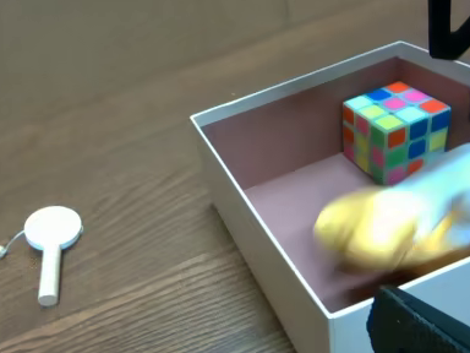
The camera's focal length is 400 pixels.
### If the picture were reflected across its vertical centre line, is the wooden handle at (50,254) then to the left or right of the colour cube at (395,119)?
right

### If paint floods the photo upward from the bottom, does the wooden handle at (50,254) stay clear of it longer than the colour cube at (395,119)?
no

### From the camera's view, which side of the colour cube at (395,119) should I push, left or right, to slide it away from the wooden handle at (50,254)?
left

